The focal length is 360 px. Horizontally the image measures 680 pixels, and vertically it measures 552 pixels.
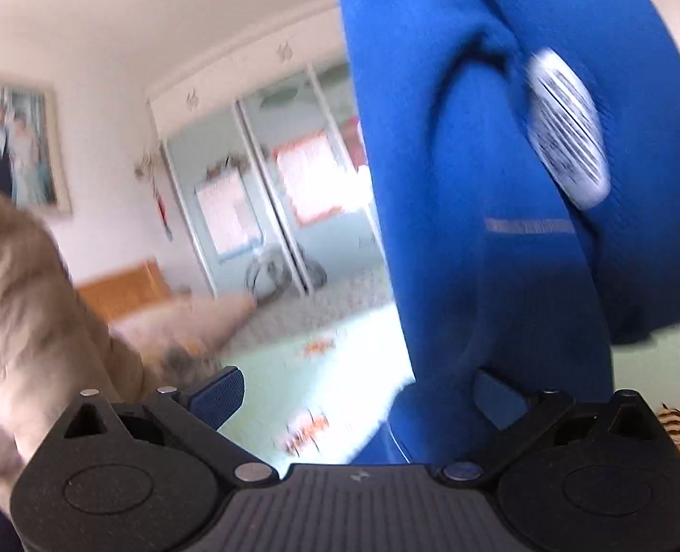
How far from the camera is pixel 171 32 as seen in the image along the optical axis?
1876mm

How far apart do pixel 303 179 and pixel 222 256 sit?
884mm

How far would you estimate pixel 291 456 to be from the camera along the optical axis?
1.503 feet

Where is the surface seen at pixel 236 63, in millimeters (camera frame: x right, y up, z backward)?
(-850, 1697, -2388)

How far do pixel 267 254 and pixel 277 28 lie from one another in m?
1.849

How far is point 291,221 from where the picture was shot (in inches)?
103.74

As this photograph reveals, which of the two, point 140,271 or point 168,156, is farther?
point 168,156

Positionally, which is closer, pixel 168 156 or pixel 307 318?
pixel 307 318

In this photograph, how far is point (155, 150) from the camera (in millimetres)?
2487

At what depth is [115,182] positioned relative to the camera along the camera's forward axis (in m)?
1.935

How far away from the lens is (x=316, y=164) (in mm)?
2524

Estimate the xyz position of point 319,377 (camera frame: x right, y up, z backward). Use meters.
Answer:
(-0.043, -0.207, -0.703)

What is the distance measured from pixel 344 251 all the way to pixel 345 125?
37.22 inches

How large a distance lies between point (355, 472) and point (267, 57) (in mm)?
2947

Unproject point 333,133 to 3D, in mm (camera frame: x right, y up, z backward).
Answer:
(-59, 1045, -2460)

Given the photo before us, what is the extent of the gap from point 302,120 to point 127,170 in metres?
1.335

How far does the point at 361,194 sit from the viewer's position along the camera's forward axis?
253.2 cm

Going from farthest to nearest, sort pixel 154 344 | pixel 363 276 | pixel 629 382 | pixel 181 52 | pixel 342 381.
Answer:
pixel 181 52, pixel 363 276, pixel 154 344, pixel 342 381, pixel 629 382

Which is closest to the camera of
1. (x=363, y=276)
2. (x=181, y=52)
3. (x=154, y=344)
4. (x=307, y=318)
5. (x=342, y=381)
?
(x=342, y=381)

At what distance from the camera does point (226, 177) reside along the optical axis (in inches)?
102.15

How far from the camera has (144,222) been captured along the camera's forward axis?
7.090 ft

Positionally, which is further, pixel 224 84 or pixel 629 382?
pixel 224 84

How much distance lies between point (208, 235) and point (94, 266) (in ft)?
3.788
